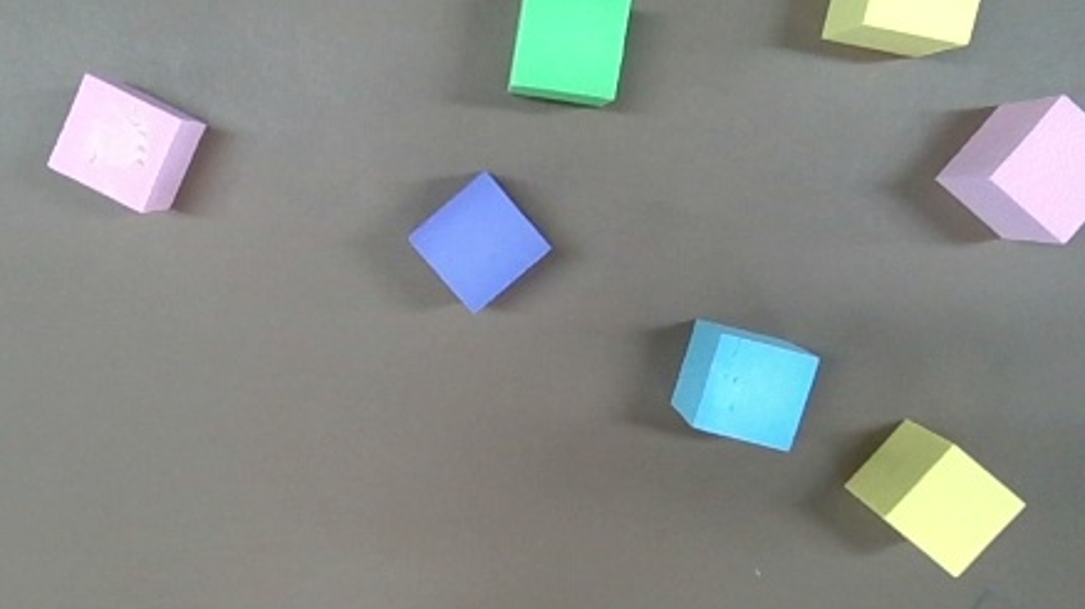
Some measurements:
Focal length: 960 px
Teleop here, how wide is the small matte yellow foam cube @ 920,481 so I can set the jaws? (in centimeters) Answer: That'd be about 5.8 cm.
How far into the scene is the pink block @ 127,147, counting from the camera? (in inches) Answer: 22.0 in.
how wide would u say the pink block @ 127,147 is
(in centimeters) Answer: Roughly 7.3 cm.
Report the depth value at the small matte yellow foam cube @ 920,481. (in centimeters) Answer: About 56.9 cm from the camera.
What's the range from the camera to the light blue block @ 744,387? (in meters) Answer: Around 0.569 m.
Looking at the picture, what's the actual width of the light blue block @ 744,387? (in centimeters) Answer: Looks like 7.5 cm.
